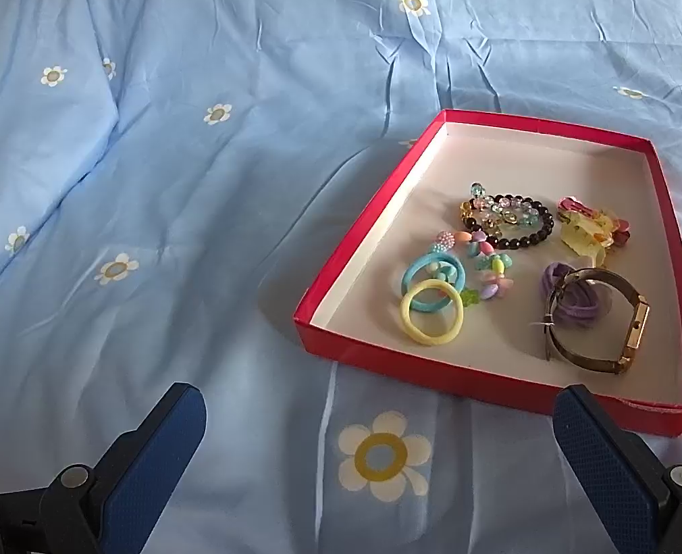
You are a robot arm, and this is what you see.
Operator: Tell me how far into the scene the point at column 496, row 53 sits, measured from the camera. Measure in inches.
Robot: approximately 19.4 inches
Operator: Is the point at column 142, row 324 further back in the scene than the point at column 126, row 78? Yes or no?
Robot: no
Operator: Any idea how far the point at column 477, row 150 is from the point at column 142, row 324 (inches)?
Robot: approximately 13.2 inches
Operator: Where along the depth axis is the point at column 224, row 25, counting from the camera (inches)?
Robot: approximately 22.0 inches
